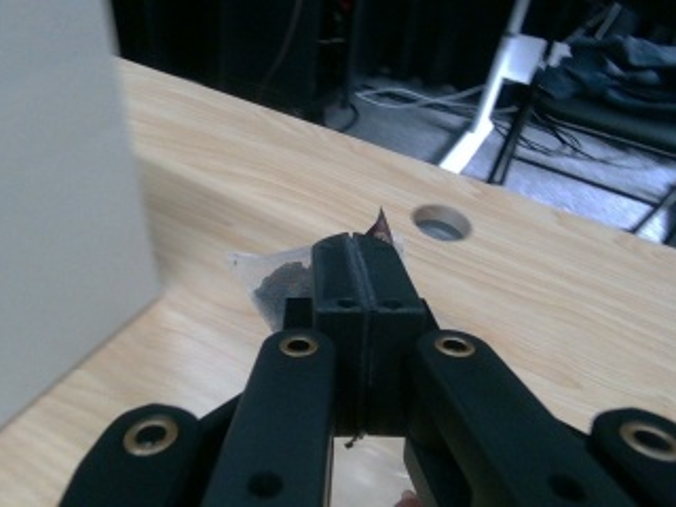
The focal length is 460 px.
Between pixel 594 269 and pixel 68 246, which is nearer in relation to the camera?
pixel 68 246

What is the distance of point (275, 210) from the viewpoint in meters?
0.38

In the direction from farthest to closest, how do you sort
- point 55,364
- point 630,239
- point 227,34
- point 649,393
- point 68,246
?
point 227,34, point 630,239, point 649,393, point 55,364, point 68,246

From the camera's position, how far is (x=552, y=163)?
176.8 centimetres

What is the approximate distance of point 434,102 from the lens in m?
2.02

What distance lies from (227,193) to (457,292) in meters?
0.20

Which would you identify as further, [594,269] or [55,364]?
[594,269]

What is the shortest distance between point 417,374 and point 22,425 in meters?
0.24

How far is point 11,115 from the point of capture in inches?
6.37

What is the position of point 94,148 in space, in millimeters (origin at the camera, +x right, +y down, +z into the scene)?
(-111, -48, 201)

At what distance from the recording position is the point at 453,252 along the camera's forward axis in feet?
1.20

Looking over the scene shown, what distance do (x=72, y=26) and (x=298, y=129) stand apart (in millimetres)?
324

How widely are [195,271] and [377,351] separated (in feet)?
0.84

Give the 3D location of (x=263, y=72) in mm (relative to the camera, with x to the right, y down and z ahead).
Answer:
(-262, -626, 1572)

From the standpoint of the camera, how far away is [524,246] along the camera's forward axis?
0.38m

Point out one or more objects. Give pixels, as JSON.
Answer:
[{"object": "small clear tea bag", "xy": [273, 282]}]

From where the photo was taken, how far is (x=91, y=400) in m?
0.24

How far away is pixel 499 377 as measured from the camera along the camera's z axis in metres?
0.07
